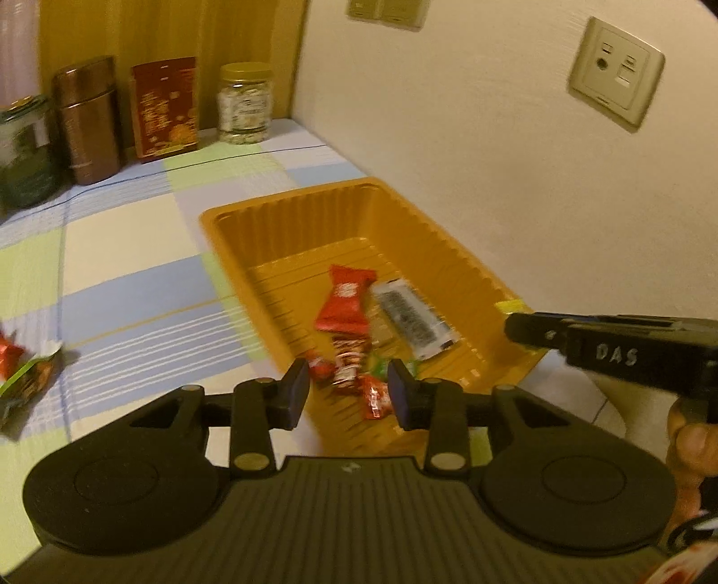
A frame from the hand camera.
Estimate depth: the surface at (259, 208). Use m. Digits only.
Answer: 0.307
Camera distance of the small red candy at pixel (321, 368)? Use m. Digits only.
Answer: 0.248
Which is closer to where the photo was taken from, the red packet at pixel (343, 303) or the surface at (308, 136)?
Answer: red packet at pixel (343, 303)
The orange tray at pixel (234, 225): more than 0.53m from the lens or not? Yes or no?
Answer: No
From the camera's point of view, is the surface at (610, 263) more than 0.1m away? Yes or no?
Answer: Yes
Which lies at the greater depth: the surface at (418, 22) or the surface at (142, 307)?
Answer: surface at (418, 22)
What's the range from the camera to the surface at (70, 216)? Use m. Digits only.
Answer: 0.341
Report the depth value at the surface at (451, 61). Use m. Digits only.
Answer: 0.330
